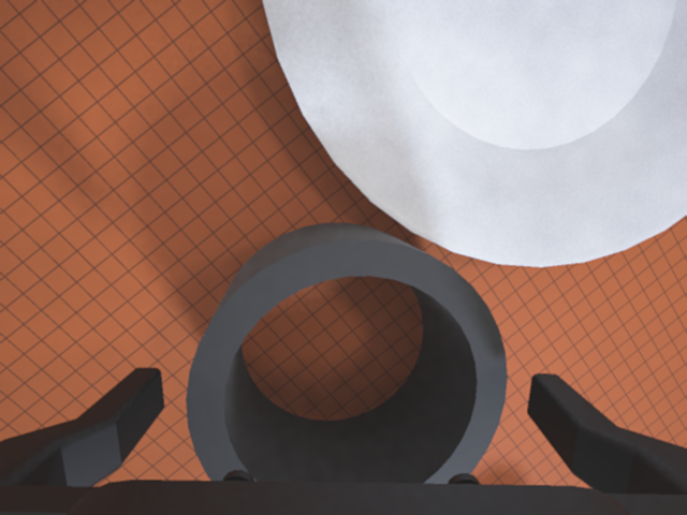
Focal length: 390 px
How far does pixel (364, 298) lie from the point of view of this shot?
16.1 cm
Depth of pixel (594, 112) from the viewer?
15.6 cm
How far would I have to move to get from pixel (384, 418) to pixel (559, 268) in a straight line?
10.0 cm
